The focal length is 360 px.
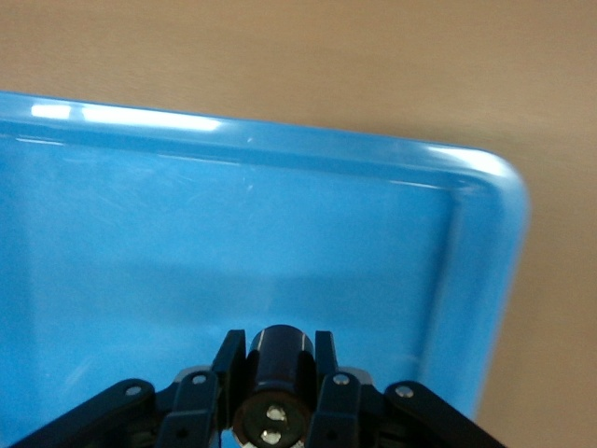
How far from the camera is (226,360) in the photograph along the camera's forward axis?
134mm

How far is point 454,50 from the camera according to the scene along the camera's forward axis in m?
0.199

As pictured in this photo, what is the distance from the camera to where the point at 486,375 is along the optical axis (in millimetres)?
253

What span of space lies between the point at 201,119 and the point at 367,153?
81 mm

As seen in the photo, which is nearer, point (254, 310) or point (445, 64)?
point (445, 64)

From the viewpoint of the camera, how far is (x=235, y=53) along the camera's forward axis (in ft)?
0.639

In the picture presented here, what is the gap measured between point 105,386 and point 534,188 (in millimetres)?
304

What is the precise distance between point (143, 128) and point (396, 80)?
137 millimetres

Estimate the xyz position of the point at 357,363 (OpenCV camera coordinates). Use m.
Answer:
(0.038, 0.091, 0.243)

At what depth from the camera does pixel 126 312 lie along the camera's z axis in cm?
22.7

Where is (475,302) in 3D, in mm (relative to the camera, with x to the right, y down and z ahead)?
(101, 44, 210)

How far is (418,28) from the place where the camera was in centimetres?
19.6

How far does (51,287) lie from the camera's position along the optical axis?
0.220 metres

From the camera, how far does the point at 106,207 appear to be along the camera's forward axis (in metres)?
0.210

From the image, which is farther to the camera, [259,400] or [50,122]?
[50,122]

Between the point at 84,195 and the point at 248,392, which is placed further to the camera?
the point at 84,195

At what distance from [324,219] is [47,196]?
0.530 ft

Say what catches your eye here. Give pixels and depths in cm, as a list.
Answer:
- capacitor (277, 370): 12.9 cm
